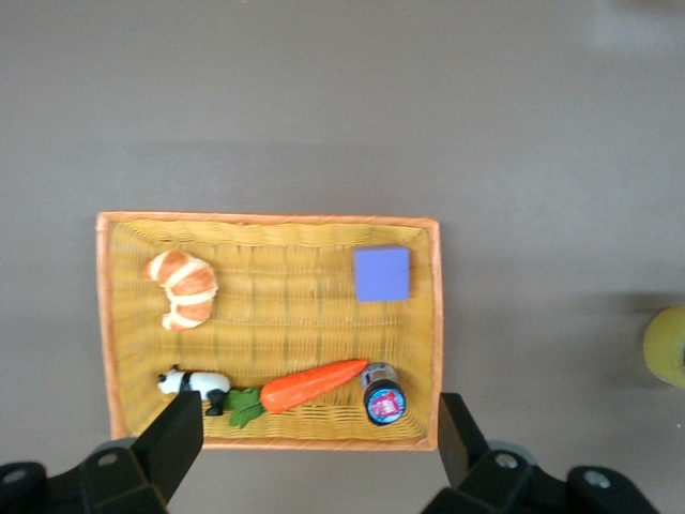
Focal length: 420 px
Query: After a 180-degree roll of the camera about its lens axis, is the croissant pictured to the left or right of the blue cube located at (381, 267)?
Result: Right.
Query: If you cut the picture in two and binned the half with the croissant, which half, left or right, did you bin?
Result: Left.
